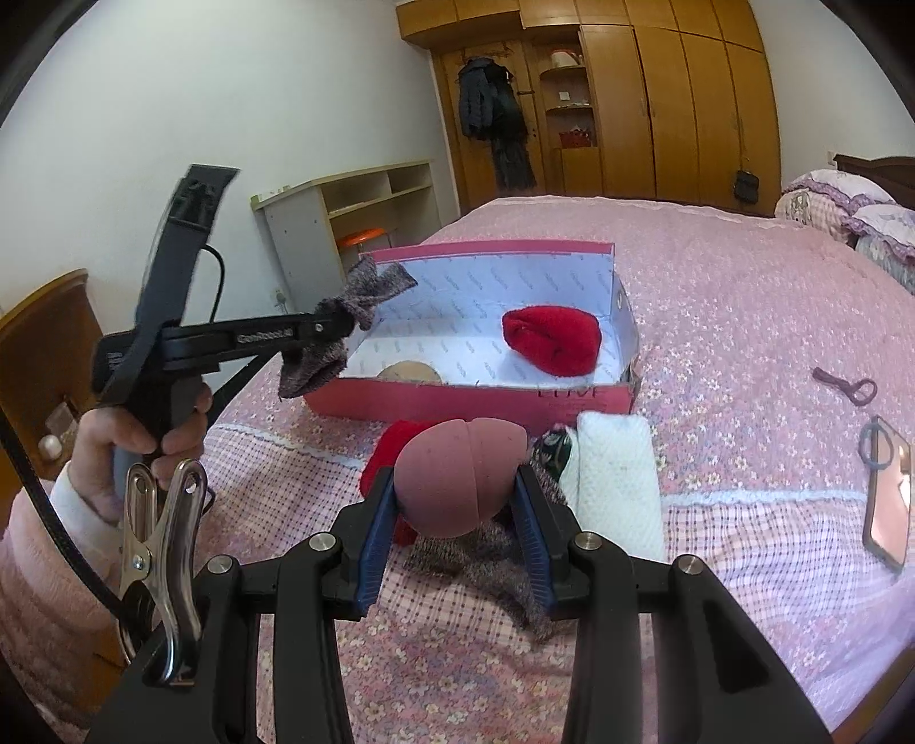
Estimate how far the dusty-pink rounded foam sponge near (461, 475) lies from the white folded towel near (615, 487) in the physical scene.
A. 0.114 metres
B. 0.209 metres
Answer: A
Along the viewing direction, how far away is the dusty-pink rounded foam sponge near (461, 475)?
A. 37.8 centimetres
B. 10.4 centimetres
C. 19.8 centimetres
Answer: B
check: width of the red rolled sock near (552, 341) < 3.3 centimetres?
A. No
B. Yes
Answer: A
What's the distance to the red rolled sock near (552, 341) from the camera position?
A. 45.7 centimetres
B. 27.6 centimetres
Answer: B
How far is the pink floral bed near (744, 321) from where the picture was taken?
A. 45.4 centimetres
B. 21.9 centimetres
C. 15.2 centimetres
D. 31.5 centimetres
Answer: D
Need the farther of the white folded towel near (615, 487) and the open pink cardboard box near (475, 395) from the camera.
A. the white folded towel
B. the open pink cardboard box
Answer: B
